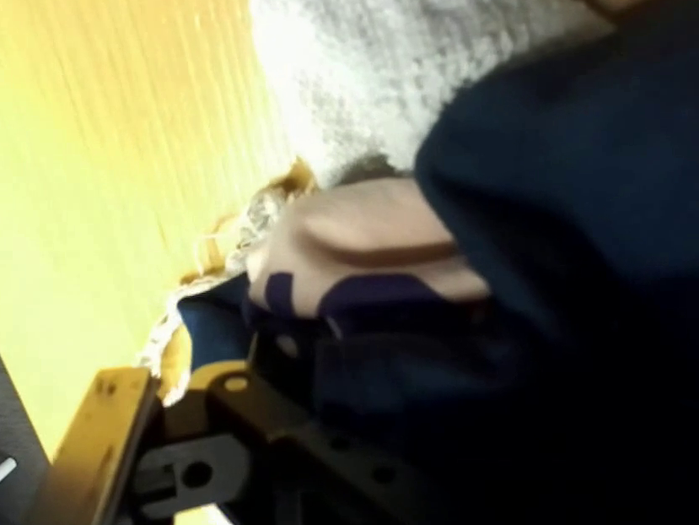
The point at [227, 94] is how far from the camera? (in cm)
18.2

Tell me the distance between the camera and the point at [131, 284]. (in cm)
22.9

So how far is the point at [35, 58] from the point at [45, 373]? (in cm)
13.5

